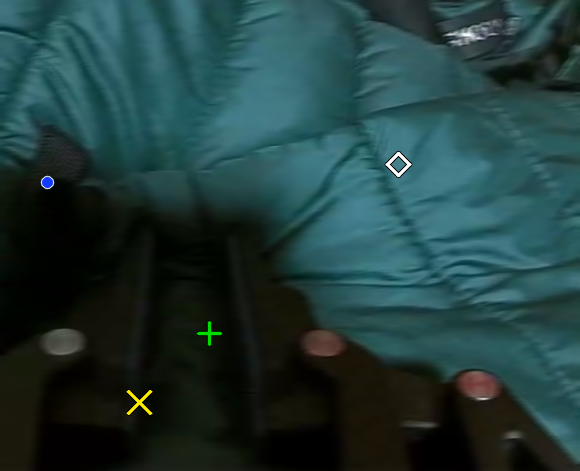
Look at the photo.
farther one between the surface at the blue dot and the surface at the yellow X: The surface at the blue dot
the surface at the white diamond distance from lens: 13.6 centimeters
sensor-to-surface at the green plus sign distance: 10.2 centimeters
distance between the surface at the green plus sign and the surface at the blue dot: 4.6 centimeters
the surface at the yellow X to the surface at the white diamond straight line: 9.3 centimeters
